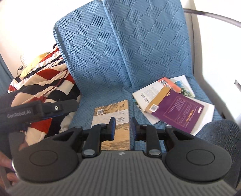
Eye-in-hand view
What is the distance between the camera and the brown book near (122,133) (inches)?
16.8 inches
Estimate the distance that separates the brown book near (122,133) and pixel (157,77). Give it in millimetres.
350 millimetres
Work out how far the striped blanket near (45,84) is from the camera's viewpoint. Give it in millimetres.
626 millimetres
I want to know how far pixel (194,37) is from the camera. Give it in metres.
0.489 metres
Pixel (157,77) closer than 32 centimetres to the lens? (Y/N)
N
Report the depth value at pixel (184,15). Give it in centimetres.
36.2 centimetres
